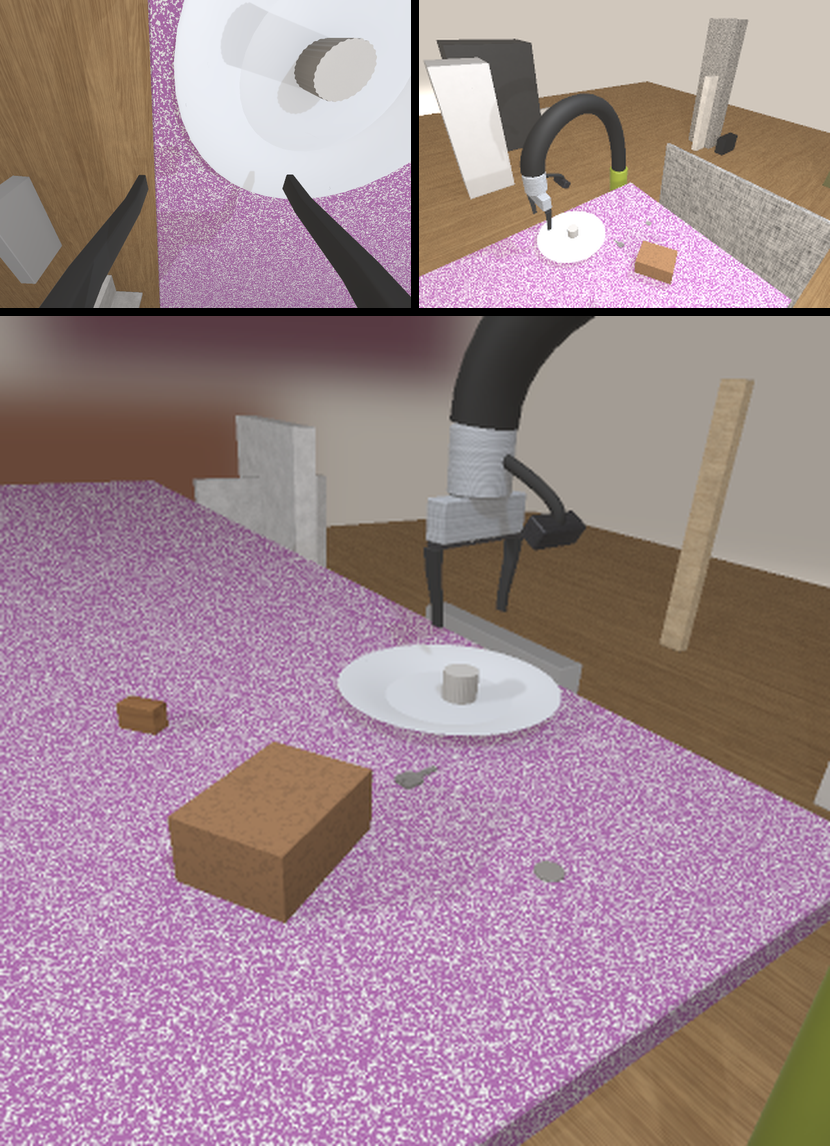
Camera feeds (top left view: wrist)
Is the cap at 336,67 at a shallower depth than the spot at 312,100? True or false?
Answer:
True
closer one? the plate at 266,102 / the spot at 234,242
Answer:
The plate at 266,102
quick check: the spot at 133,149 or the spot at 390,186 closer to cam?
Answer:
The spot at 390,186
